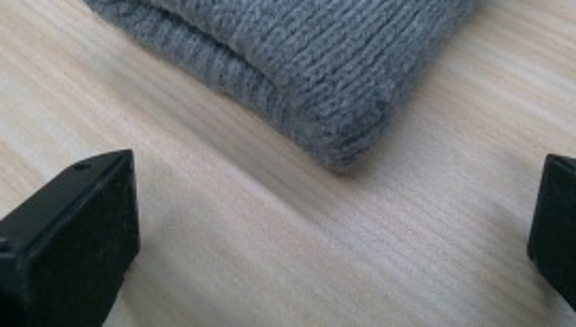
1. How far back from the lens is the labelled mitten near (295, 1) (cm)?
Somewhere near 9.5 centimetres.
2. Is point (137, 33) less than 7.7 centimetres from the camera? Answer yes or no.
No.
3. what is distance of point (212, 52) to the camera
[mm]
About 109 millimetres from the camera.
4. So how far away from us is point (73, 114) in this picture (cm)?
Depth: 11.7 centimetres.
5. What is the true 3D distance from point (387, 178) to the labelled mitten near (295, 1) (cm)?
It's about 4.6 centimetres.
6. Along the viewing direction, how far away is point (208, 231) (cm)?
Maybe 10.5 centimetres.
